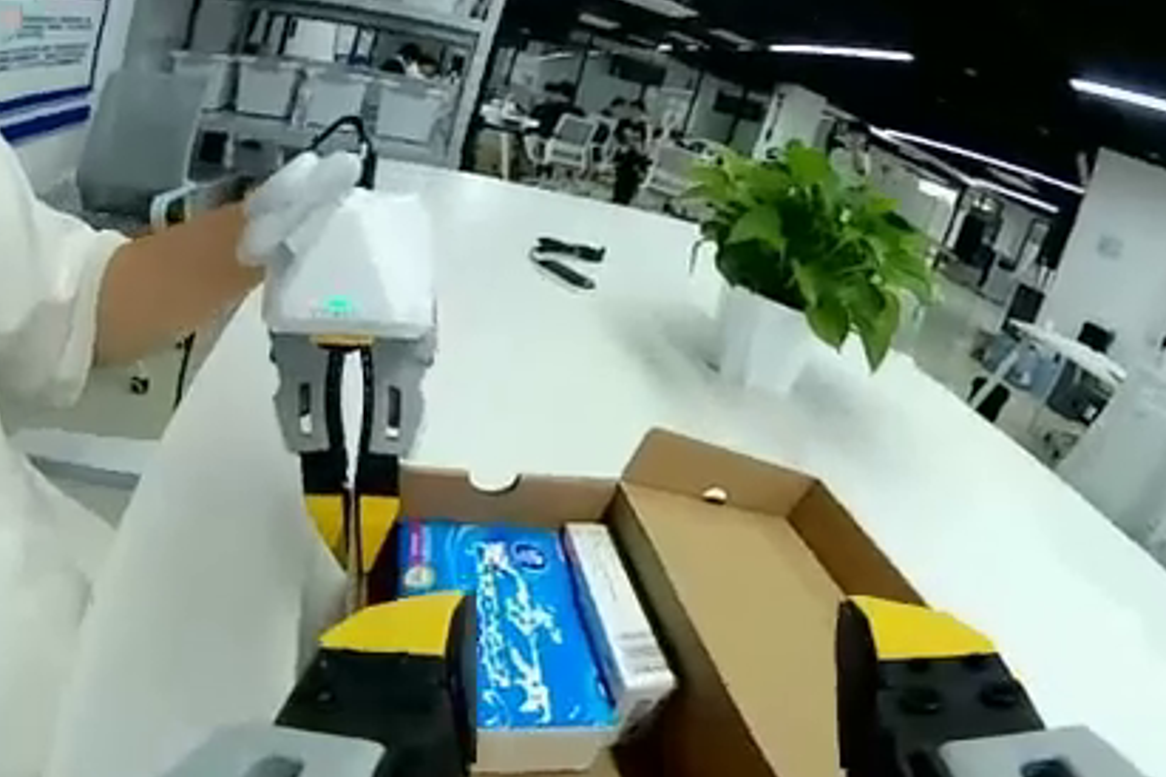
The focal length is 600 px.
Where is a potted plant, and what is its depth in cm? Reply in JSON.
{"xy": [818, 245], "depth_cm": 68.9}
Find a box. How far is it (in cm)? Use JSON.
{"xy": [747, 594], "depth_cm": 30.3}
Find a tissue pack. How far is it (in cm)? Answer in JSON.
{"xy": [506, 622], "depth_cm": 26.0}
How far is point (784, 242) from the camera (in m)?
0.68
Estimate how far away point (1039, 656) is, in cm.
39.3
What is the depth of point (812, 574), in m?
0.36
